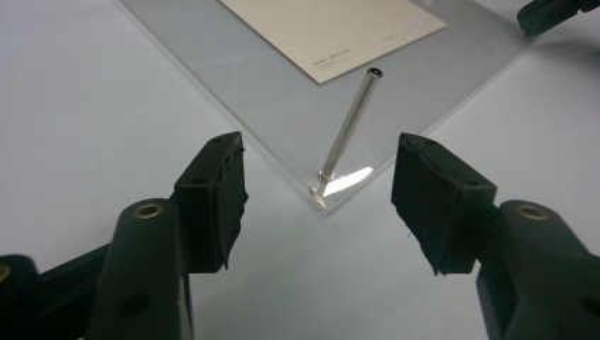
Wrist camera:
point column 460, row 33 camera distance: 30.7 cm
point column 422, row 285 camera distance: 14.1 cm
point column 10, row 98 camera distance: 15.9 cm
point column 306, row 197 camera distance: 15.8 cm
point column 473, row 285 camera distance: 14.5 cm
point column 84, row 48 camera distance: 19.2 cm
